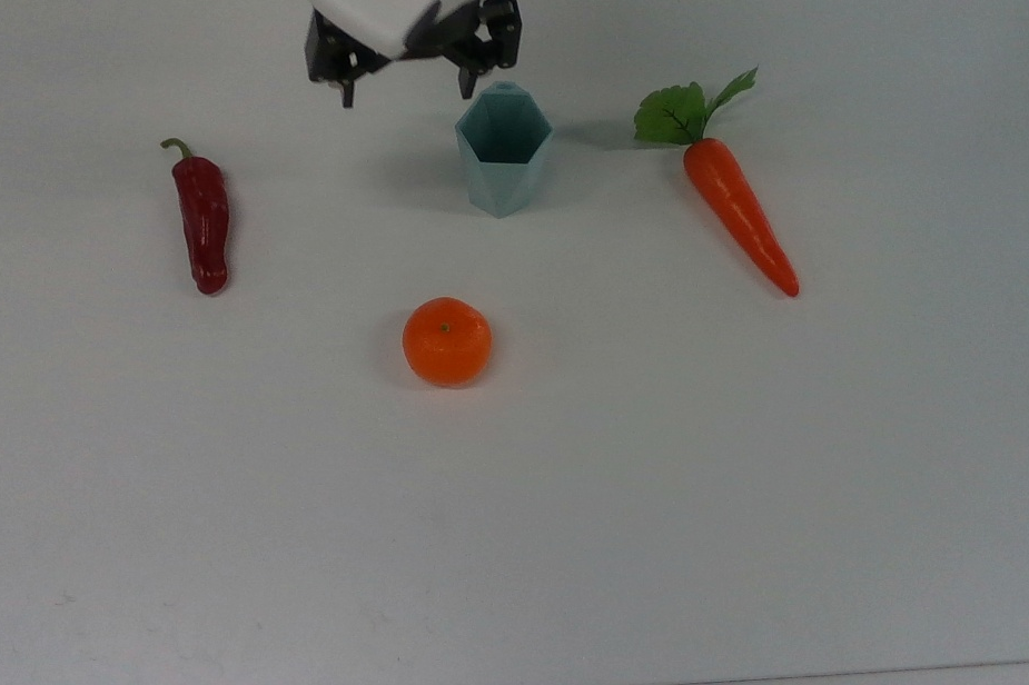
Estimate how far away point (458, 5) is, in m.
0.617
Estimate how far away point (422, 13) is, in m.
0.569
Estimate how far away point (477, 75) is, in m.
0.750
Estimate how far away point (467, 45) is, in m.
0.714
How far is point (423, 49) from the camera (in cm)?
69.9
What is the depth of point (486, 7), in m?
0.688
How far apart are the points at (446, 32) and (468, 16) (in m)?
0.018
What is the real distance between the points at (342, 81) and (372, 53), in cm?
4.0
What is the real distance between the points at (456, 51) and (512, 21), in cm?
4.5
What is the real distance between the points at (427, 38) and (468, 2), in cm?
3.6
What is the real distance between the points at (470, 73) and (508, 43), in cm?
4.6
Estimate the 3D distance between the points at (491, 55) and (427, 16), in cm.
15.7
